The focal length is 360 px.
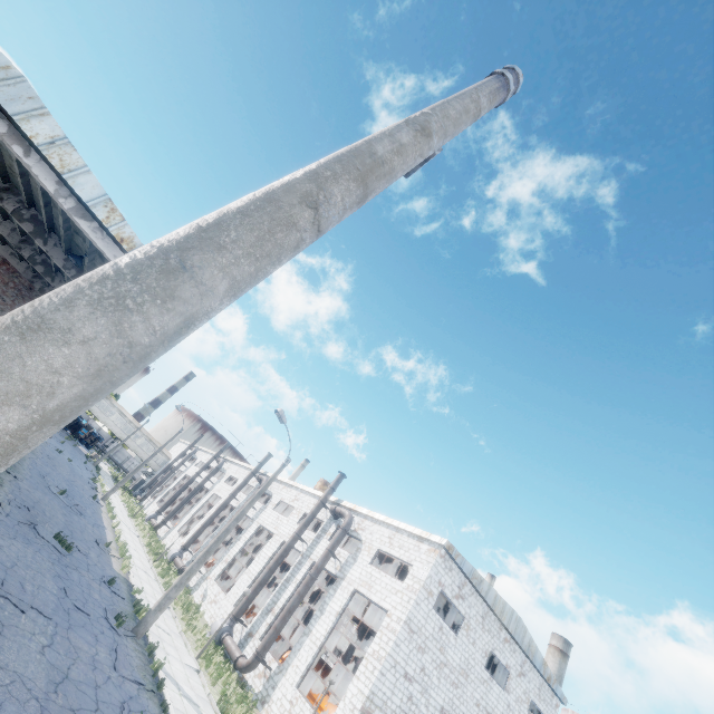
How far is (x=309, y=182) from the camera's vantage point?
70.0 inches

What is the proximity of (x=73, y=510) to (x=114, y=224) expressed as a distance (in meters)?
20.7

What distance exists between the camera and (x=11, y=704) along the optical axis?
275 inches

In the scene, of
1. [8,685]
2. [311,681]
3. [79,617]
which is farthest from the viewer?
[311,681]

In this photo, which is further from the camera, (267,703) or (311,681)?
(311,681)

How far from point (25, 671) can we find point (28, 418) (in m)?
11.7

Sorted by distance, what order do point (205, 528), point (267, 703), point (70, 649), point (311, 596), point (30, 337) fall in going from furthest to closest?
point (311, 596) → point (205, 528) → point (267, 703) → point (70, 649) → point (30, 337)

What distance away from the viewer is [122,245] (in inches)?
409

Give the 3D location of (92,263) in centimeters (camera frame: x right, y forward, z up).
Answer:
(-1052, 1417, 370)

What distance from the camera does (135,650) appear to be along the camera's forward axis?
13.0 meters

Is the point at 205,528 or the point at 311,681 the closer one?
the point at 311,681

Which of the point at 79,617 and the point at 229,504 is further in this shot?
the point at 229,504

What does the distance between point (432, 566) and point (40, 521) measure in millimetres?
19008

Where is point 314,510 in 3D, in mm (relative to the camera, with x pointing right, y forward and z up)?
(-3186, 26484, -11380)

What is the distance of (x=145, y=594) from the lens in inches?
768

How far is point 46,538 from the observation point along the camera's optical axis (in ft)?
49.2

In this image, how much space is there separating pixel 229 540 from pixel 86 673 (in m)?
60.6

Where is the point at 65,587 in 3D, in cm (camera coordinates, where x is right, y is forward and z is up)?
(-1029, 1259, -812)

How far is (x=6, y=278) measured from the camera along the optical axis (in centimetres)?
2431

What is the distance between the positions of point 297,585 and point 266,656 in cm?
391

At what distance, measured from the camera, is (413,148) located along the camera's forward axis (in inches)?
91.2

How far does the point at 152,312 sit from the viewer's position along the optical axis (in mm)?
1271

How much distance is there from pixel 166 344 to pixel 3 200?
65.0ft
